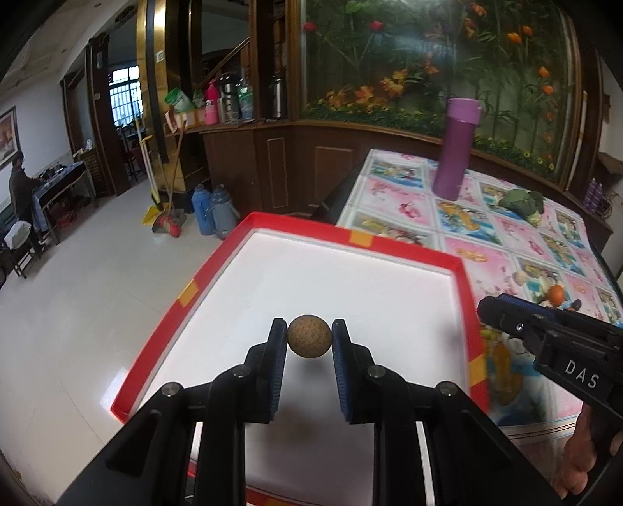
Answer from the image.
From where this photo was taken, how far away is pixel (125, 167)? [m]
2.489 m.
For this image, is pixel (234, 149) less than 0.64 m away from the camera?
No.
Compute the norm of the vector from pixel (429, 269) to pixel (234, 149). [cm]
140.6 cm.
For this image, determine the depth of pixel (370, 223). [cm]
33.4 cm.
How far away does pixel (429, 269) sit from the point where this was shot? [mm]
258 mm.
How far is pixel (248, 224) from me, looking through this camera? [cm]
27.6 cm.
